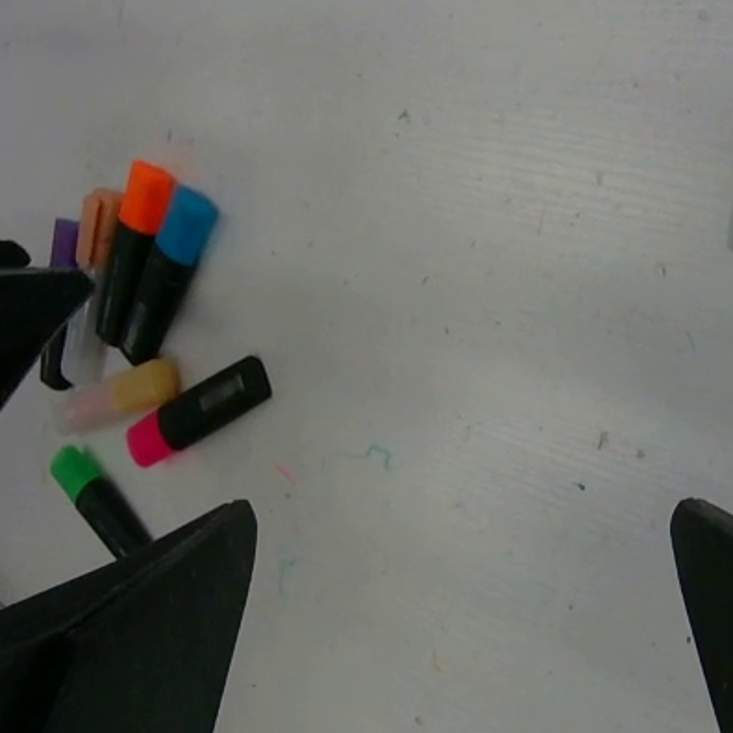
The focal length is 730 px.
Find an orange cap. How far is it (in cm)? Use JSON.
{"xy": [152, 184], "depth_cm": 38.2}
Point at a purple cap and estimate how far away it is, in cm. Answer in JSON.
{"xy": [67, 230], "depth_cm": 42.4}
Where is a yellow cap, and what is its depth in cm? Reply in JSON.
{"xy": [149, 385], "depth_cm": 39.1}
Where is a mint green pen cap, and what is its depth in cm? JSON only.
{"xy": [74, 469], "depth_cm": 44.1}
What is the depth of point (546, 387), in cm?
28.2
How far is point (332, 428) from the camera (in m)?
0.343
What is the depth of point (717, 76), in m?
0.240
